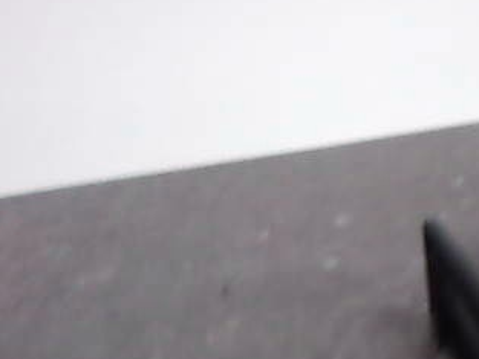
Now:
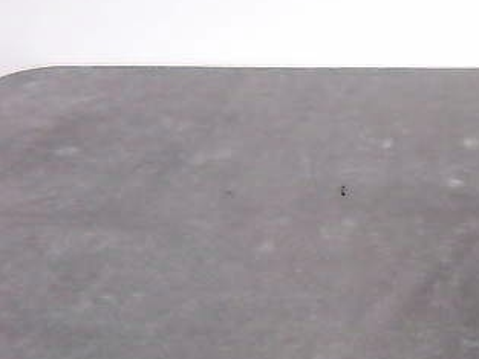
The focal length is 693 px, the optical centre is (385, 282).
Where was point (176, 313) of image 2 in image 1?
out of view
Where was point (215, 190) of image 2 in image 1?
[99, 313]
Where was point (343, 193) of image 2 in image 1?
[225, 293]
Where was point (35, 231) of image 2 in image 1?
out of view
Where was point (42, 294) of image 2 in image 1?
out of view
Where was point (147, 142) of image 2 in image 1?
[28, 275]
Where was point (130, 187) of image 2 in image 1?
[14, 325]
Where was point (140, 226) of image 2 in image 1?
out of view
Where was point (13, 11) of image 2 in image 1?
out of view
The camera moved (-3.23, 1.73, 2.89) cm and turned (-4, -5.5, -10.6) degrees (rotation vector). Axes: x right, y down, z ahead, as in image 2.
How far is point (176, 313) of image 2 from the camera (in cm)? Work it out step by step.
In image 1: out of view, so can't triangulate
Estimated depth ≈ 34.7 cm
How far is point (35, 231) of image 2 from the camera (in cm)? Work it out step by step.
In image 1: out of view, so can't triangulate
Estimated depth ≈ 41.7 cm
